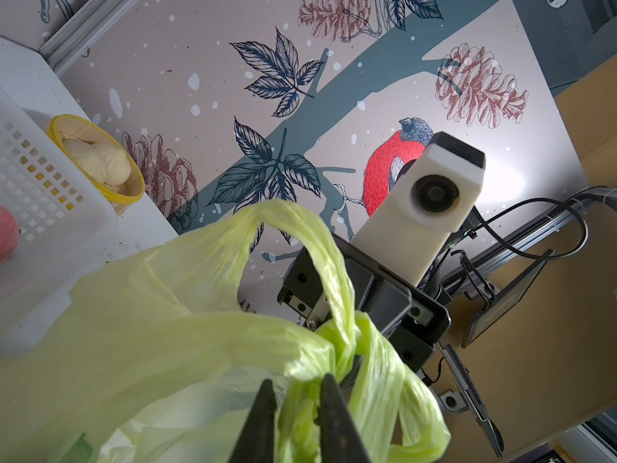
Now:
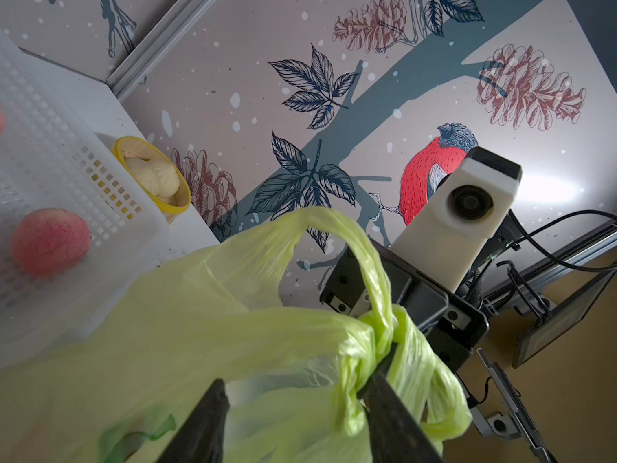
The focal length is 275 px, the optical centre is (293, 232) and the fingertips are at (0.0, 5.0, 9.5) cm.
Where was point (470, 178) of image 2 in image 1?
[435, 166]
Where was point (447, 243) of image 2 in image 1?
[410, 237]
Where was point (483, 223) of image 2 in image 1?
[447, 216]
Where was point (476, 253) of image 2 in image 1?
[439, 247]
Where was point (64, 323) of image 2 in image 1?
out of view
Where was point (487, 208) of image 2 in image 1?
[453, 200]
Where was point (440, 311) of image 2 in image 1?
[403, 311]
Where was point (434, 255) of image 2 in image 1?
[397, 250]
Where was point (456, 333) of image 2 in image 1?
[418, 329]
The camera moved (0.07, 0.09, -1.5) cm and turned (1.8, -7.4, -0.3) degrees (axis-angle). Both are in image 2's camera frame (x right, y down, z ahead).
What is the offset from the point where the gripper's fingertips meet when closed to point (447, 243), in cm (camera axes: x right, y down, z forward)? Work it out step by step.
In image 1: (410, 237)
Lens distortion: small
Without the rotation = (410, 237) rotated by (-1.8, 7.4, 0.3) degrees = (455, 247)
Parallax in x = 455 - 447 = 8 px, too small to triangulate
Depth ~ 17.4 cm
Right of the camera = (x - centre x) * depth / focal length = (447 - 293) * 17.4 / 275 = 9.7 cm
Down from the camera = (y - centre y) * depth / focal length = (243 - 232) * 17.4 / 275 = 0.7 cm
Offset = (right, down, depth) - fingertips = (9.7, 0.7, 17.4) - (0.0, 5.0, 9.5) = (9.7, -4.3, 7.9) cm
Between the fingers? no
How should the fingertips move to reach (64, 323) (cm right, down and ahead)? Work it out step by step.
In image 1: out of view, so can't triangulate
Depth ~ 21.3 cm
Right of the camera ~ -17.8 cm
Down from the camera ~ 6.7 cm
Offset = (right, down, depth) - fingertips = (-17.8, 6.7, 21.3) - (0.0, 5.0, 9.5) = (-17.8, 1.7, 11.8) cm
Between the fingers? no
